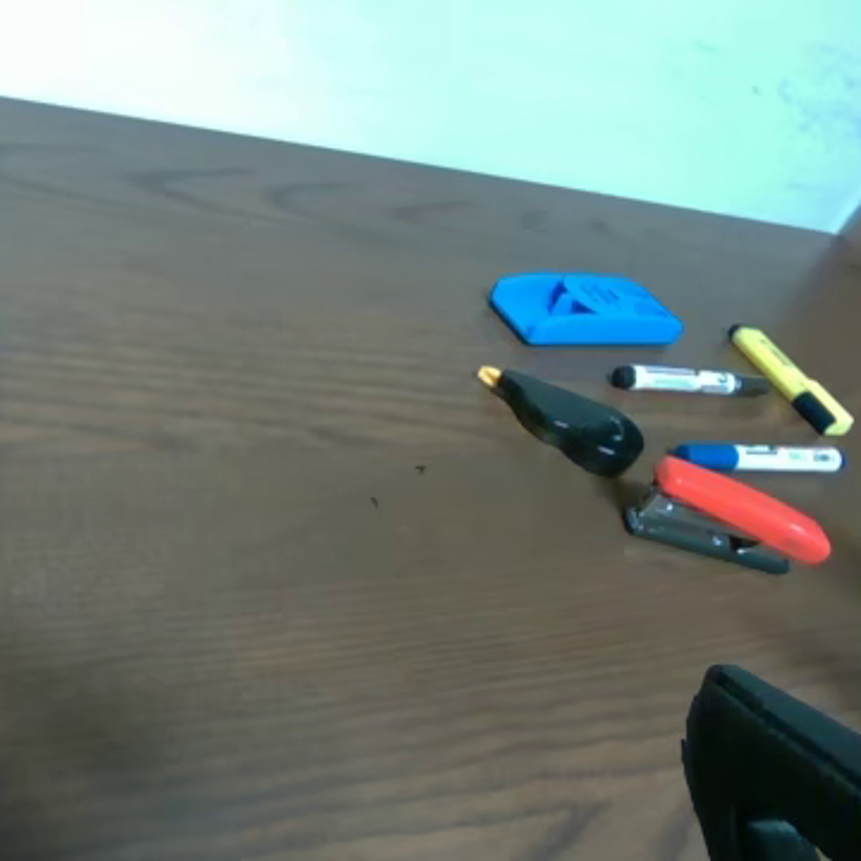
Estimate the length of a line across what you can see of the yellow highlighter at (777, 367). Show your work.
Physical size ≈ 11.3 cm
Edge pixels: (736, 326), (843, 432)
Size in pixels = √((843 − 736)² + (432 − 326)²) = 151 px
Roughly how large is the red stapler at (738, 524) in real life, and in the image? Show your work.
Physical size ≈ 9.4 cm
Edge pixels: (649, 494), (828, 554)
Size in pixels = √((828 − 649)² + (554 − 494)²) = 189 px
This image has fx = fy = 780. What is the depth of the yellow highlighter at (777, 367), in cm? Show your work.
Distance from the camera = focal length × physical size ÷ size in pixels = 780 × 11.3 ÷ 151 = 58.4 cm
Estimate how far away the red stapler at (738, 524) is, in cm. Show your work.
Distance from the camera = focal length × physical size ÷ size in pixels = 780 × 9.4 ÷ 189 = 38.8 cm
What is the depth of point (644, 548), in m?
0.384
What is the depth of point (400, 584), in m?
0.319
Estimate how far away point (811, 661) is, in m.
0.360
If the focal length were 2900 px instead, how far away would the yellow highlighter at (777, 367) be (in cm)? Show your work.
Distance from the camera = focal length × physical size ÷ size in pixels = 2900 × 11.3 ÷ 151 = 217.0 cm
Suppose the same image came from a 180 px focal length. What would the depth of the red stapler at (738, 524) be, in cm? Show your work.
Distance from the camera = focal length × physical size ÷ size in pixels = 180 × 9.4 ÷ 189 = 9.0 cm
